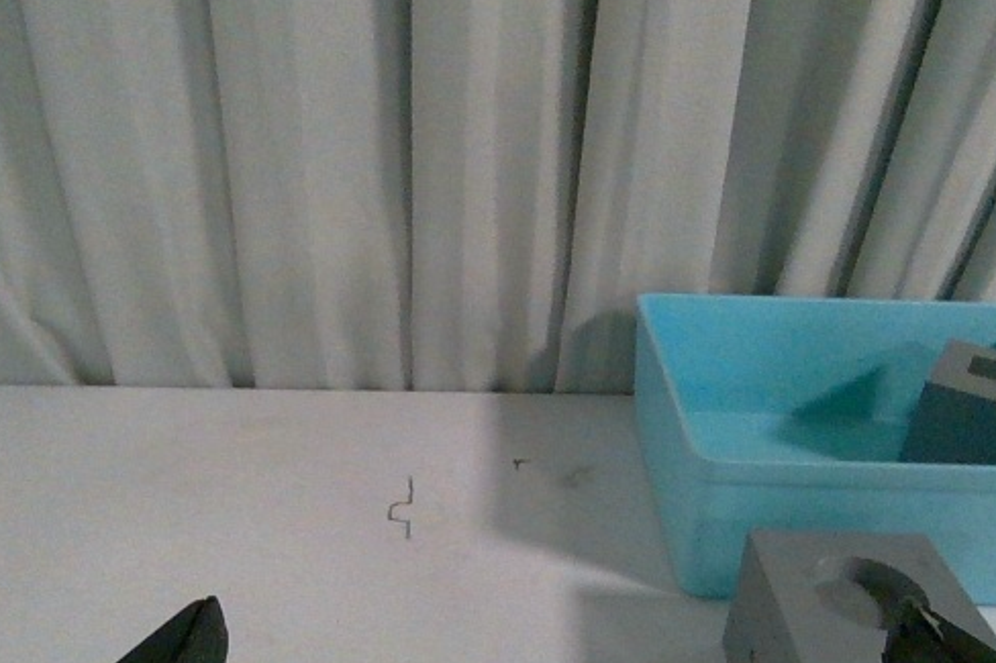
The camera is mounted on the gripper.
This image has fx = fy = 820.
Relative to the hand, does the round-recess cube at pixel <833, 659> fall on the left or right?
right

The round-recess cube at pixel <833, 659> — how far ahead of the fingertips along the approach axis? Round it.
around 0.16 metres

